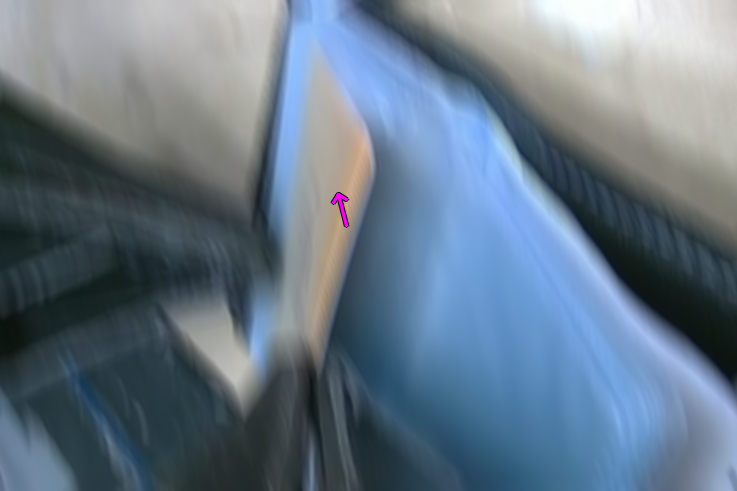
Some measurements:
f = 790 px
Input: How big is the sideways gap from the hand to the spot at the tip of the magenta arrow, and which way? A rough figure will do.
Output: Right: 5 mm.
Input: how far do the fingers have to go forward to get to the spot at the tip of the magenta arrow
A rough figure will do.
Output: 25 mm.
